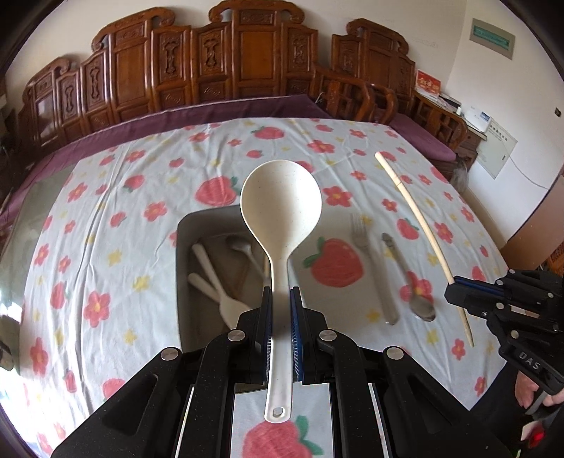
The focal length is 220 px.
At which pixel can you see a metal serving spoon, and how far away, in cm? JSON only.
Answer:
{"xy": [409, 278], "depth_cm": 28.8}

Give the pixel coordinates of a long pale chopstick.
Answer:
[412, 208]

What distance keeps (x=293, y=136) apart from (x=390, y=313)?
0.45 meters

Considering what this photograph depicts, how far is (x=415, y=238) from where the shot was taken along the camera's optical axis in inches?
13.33

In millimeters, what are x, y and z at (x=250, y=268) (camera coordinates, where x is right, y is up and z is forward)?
(-40, -37, 276)

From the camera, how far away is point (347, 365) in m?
0.06

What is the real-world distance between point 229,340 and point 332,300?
207 mm

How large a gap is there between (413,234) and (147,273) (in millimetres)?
440

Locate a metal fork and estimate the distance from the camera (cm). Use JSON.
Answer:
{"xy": [370, 260], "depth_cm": 30.1}

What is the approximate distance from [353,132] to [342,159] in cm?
19.2

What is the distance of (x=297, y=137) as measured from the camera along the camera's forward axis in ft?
1.65

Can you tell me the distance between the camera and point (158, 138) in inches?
18.54

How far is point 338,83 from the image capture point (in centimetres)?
78.1

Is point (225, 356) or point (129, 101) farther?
point (129, 101)

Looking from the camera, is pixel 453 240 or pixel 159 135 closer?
pixel 453 240

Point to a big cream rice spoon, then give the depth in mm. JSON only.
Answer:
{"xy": [281, 208], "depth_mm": 150}

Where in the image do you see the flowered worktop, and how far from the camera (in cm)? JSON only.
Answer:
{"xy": [105, 211], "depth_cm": 31.1}

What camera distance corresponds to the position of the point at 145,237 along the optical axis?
288 millimetres

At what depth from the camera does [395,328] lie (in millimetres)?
241

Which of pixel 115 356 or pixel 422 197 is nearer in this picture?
pixel 115 356

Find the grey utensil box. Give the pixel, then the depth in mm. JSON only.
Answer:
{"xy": [187, 225], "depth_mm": 254}

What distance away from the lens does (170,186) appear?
0.36 metres

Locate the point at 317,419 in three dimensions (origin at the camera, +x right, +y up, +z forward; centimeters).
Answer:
(3.8, -19.3, 17.2)
